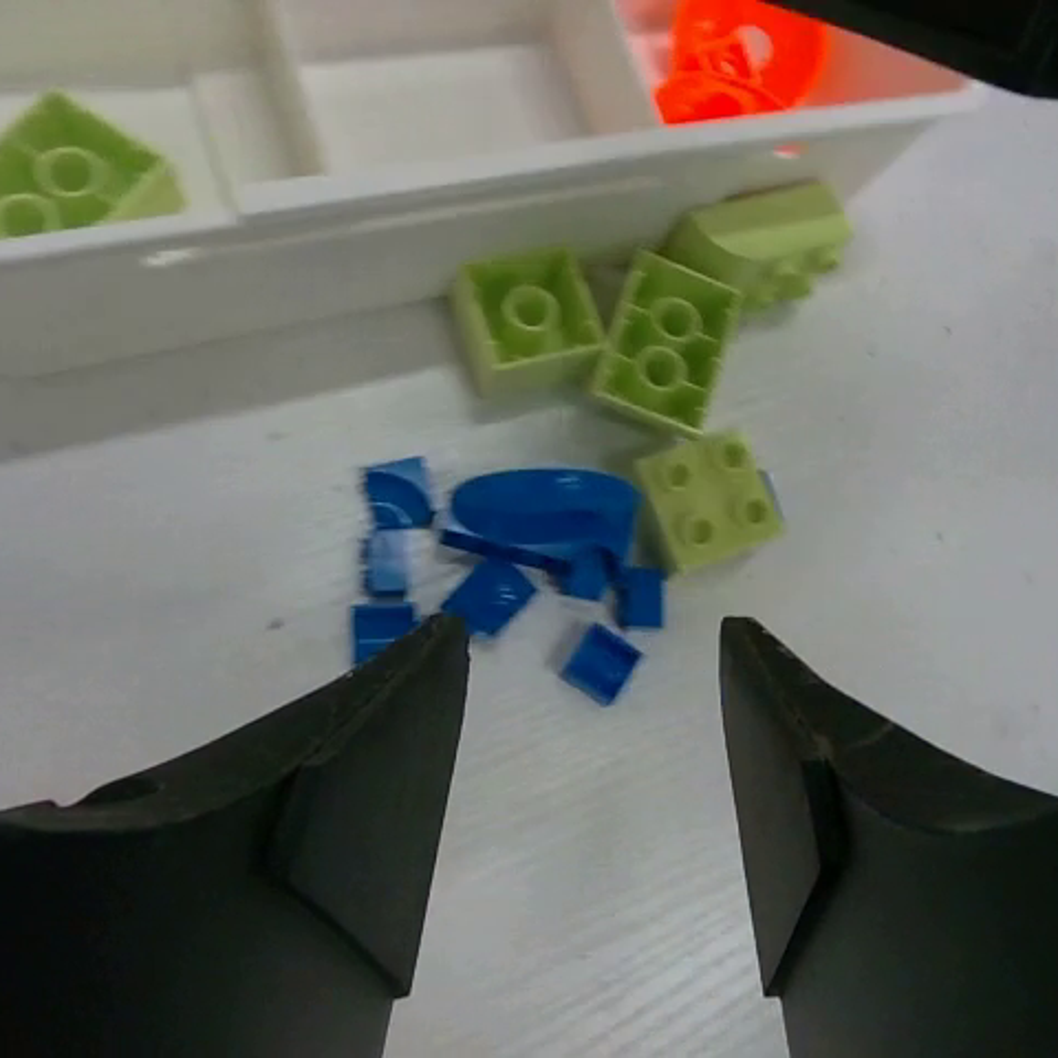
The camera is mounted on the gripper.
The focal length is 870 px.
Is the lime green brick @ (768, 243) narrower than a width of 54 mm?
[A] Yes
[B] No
[A]
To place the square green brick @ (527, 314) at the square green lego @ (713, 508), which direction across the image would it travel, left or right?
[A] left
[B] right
[B]
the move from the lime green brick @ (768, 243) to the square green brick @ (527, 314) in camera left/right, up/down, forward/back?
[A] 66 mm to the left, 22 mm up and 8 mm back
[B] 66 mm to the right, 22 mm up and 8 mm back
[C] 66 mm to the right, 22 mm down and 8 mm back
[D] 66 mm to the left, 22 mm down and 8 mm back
[D]
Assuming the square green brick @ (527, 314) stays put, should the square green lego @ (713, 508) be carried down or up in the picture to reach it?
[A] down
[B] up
[B]
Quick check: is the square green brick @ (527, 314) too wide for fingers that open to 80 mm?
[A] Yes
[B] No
[B]
